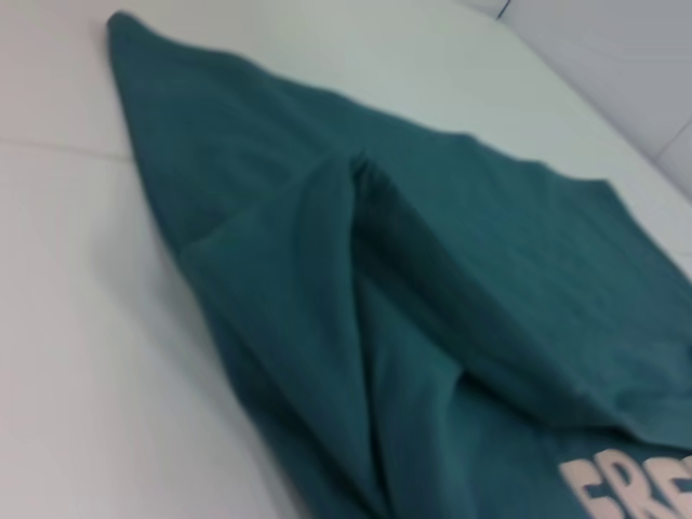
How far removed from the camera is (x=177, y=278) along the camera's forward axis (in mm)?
288

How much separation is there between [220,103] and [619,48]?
2.546 ft

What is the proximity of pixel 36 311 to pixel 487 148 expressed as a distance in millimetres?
432

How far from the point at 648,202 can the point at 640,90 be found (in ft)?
0.95

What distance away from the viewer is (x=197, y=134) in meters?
0.37

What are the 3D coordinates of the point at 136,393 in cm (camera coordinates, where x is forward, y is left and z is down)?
(23.7, 7.2, 4.6)

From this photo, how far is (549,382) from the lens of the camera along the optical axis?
0.32 meters

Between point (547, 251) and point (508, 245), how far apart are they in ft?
0.14

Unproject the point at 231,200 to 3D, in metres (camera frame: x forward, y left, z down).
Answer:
(0.346, 0.056, -0.033)

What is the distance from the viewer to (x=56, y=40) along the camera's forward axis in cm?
37.7

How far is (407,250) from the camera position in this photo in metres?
0.31

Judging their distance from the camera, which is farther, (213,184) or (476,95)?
(476,95)

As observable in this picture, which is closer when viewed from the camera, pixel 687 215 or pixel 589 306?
pixel 589 306

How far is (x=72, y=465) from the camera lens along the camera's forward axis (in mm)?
208

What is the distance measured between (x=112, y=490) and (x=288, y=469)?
0.205ft

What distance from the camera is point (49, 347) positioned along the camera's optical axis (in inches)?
9.19

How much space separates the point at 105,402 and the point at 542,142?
0.59 meters

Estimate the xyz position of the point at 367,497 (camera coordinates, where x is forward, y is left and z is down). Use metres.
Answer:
(0.239, -0.010, 0.084)

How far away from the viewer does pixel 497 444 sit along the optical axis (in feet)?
1.01

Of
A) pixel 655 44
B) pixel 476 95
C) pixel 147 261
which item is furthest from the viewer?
pixel 655 44

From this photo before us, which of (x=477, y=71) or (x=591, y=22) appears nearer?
(x=477, y=71)

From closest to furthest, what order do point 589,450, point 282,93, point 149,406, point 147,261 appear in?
point 149,406, point 147,261, point 589,450, point 282,93

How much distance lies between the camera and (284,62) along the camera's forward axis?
51.9cm
